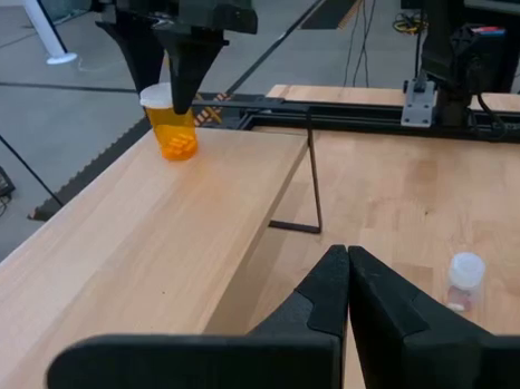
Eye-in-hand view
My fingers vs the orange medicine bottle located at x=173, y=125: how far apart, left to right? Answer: 147 mm to the left
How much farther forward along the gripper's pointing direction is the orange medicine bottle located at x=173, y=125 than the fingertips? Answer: approx. 255 mm
